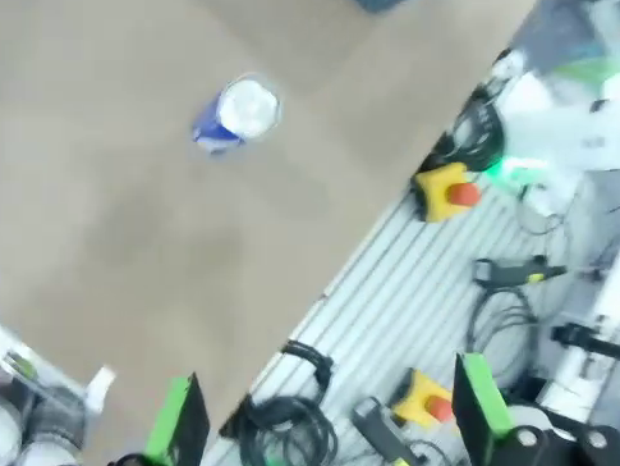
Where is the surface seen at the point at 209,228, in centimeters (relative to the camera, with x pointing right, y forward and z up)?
(-10.4, 47.1, 0.5)

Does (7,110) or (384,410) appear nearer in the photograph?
(7,110)

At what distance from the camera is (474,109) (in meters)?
0.765

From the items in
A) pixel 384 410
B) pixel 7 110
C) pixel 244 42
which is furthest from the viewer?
pixel 384 410

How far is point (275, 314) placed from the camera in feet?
1.666

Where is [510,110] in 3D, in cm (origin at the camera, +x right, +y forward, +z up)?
(36.5, 77.1, 22.2)

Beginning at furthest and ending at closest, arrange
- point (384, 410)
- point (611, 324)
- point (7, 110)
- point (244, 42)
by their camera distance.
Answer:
point (611, 324)
point (384, 410)
point (244, 42)
point (7, 110)

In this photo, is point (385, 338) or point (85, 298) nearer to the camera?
point (85, 298)

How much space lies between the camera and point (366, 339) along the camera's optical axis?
0.717 metres

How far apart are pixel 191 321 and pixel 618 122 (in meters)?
0.633

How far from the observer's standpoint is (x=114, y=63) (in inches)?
16.37

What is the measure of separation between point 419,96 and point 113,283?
0.422m

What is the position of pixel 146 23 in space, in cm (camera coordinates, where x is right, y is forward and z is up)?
(-16.8, 42.3, 21.4)

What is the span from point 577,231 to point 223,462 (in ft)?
2.780

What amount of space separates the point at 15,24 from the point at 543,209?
2.917ft

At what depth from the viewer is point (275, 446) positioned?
637 mm

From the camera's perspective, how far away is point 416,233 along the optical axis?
739 millimetres

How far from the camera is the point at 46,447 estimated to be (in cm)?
28.5

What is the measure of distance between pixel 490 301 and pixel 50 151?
753 mm

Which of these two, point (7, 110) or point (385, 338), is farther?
point (385, 338)

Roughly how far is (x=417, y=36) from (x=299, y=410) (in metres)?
0.547

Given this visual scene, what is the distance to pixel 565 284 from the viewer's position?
2.960 ft

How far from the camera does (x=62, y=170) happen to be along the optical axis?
16.01 inches
